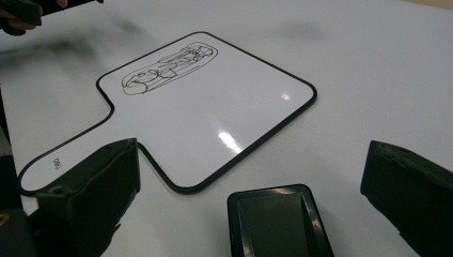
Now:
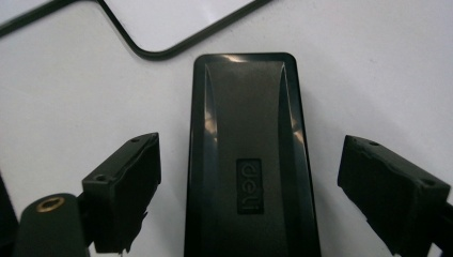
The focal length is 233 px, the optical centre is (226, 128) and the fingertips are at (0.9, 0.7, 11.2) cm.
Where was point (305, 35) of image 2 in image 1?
[311, 158]
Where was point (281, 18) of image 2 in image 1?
[288, 145]
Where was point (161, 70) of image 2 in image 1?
[194, 201]
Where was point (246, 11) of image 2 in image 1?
[258, 143]
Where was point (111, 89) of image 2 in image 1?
[152, 224]
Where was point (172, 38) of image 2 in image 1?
[201, 174]
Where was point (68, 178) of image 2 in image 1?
out of view
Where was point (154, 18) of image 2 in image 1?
[185, 158]
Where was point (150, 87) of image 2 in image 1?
[185, 219]
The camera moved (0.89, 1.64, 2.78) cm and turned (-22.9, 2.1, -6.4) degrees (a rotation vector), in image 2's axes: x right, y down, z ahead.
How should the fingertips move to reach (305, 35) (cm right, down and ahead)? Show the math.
Match in image 1: (311, 158)
Lens distortion: small
With the camera's turn undone = (311, 158) rotated by (22.9, -2.1, 6.4) degrees = (304, 73)
Shift in y = 73 - 35 = 38 px
Pixels from centre = 73 - 128 = -55 px
Depth = (focal length * move down - pixels from centre * move ahead) / shift = (233 * 1.64 - (-55) * 2.78) / 38 = (382.12 - (-152.9)) / 38 = 535.02 / 38 = 14.1 cm
Right of the camera = (x - centre x) * depth / focal length = (305 - 226) * 14.1 / 233 = 4.8 cm
Down from the camera = (y - centre y) * depth / focal length = (35 - 128) * 14.1 / 233 = -5.6 cm
From the fingertips = (right, down, depth) - fingertips = (4.8, -5.6, 14.1) - (0.9, 0.7, 11.2) = (3.9, -6.3, 2.9) cm
Is that point where the fingertips would close? no
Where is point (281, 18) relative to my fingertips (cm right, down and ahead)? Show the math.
Match in image 1: (288, 145)
Lens distortion: small
With the camera's turn undone = (288, 145) rotated by (22.9, -2.1, 6.4) degrees = (285, 56)
Shift in y = 56 - 18 = 38 px
Pixels from centre = 56 - 128 = -72 px
Depth = (focal length * move down - pixels from centre * move ahead) / shift = (233 * 1.64 - (-72) * 2.78) / 38 = (382.12 - (-200.16)) / 38 = 582.28 / 38 = 15.3 cm
Right of the camera = (x - centre x) * depth / focal length = (281 - 226) * 15.3 / 233 = 3.6 cm
Down from the camera = (y - centre y) * depth / focal length = (18 - 128) * 15.3 / 233 = -7.2 cm
From the fingertips = (right, down, depth) - fingertips = (3.6, -7.2, 15.3) - (0.9, 0.7, 11.2) = (2.7, -7.9, 4.1) cm
Is that point where the fingertips would close? no
